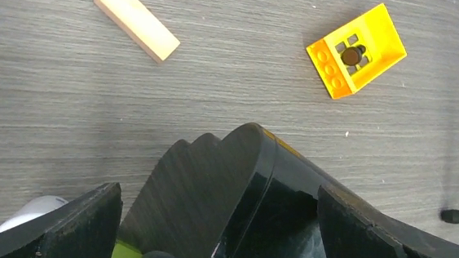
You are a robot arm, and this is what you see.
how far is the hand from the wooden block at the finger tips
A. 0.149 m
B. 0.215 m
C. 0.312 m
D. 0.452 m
B
